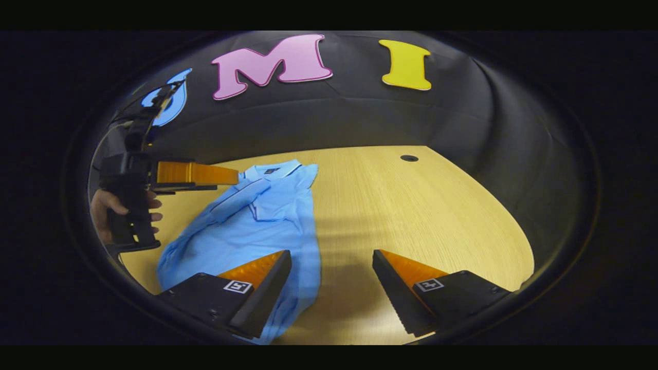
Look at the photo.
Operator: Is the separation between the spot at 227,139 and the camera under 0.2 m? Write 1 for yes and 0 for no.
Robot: 0
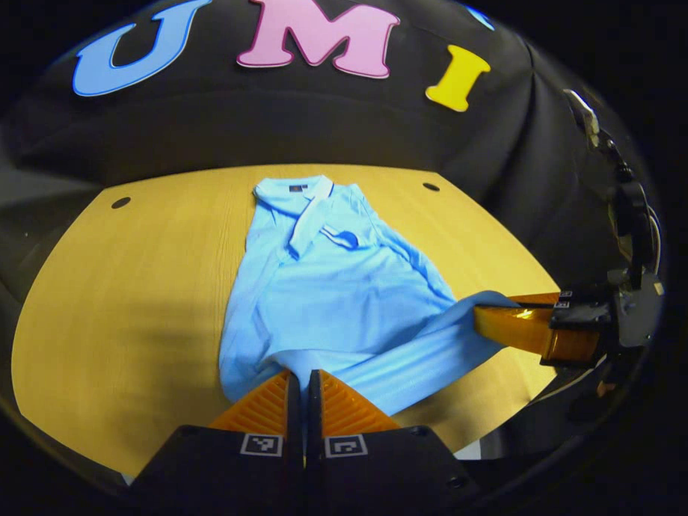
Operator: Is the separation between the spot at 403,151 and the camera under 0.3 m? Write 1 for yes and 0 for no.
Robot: 0
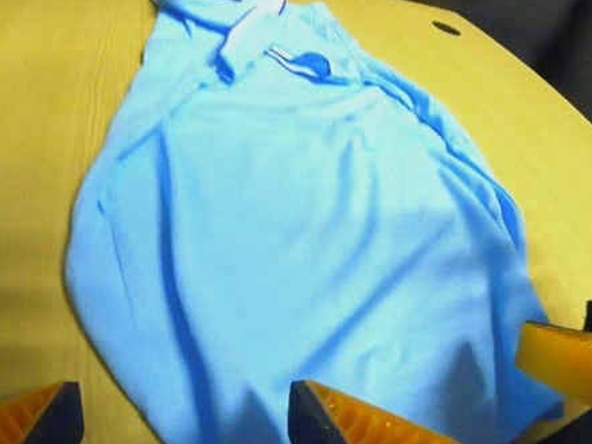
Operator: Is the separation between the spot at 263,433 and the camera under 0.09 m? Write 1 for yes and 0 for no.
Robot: 0
